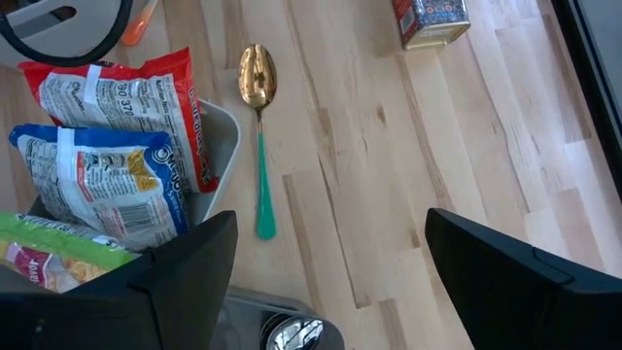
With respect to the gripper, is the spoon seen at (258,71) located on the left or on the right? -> Left, as far as I can tell.
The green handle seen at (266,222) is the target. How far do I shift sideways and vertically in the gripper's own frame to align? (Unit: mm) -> Shift 55 mm left and 109 mm down.
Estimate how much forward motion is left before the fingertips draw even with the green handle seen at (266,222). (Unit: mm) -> Estimated 196 mm.
